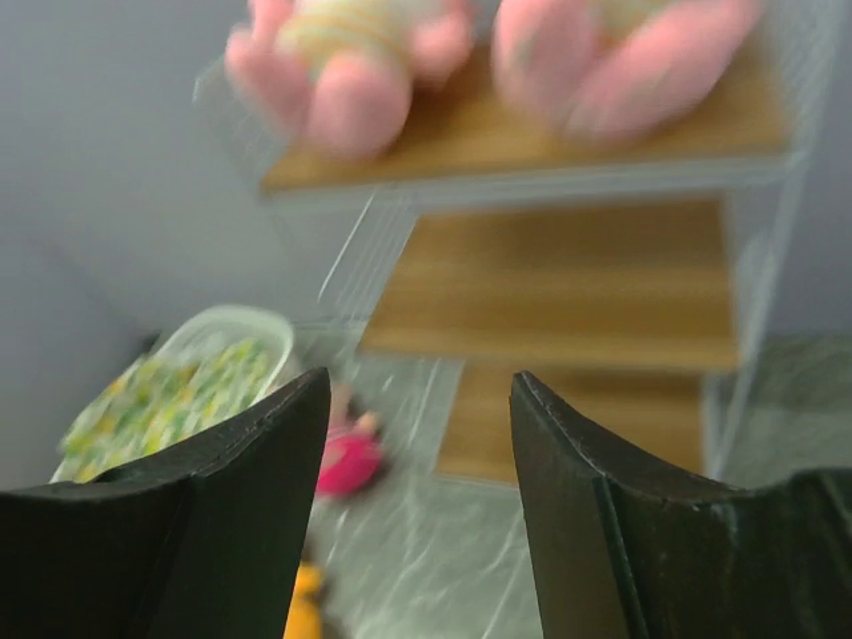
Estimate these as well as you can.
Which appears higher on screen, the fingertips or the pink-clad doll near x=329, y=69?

The pink-clad doll near x=329, y=69.

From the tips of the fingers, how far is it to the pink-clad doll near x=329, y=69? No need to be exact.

Approximately 20 centimetres.

